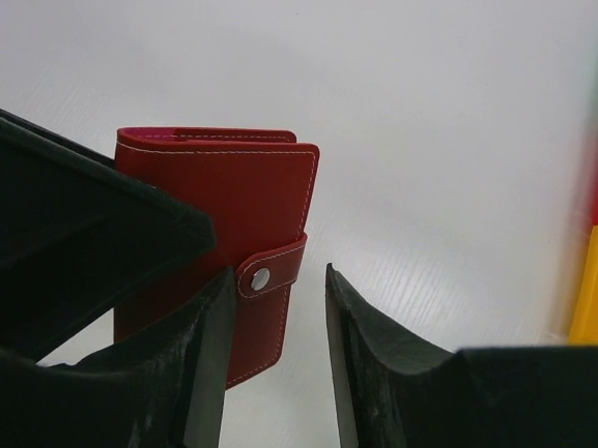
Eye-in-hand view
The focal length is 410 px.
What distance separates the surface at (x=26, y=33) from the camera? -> Estimated at 38.4 centimeters.
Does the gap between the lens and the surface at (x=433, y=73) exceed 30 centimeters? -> Yep
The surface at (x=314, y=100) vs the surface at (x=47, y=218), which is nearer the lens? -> The surface at (x=47, y=218), by the look of it.
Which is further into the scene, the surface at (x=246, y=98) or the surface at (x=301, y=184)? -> My answer is the surface at (x=246, y=98).
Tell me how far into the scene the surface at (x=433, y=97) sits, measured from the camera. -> Around 40.6 centimeters.
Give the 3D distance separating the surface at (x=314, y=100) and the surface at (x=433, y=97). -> Estimated: 12.0 centimeters.
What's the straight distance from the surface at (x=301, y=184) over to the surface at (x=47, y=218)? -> Best guess: 8.8 centimeters.
